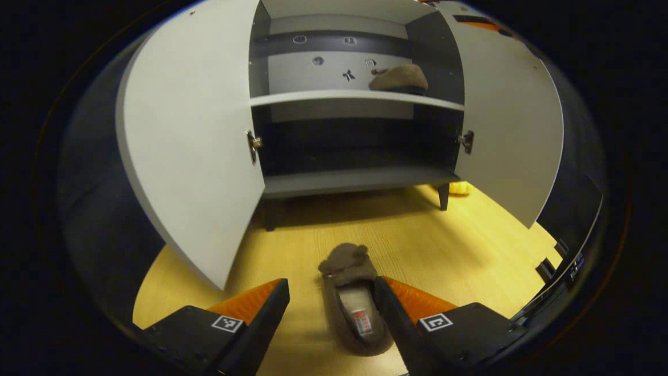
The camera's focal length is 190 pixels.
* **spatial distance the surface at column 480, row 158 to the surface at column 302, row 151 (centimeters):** 49.8
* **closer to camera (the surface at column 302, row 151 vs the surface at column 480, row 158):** surface at column 480, row 158
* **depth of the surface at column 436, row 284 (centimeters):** 25.8
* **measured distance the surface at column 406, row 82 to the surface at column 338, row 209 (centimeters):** 39.9
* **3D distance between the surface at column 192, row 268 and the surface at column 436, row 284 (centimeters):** 37.6
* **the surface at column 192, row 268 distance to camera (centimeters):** 12.1
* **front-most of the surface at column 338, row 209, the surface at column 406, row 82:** surface at column 406, row 82
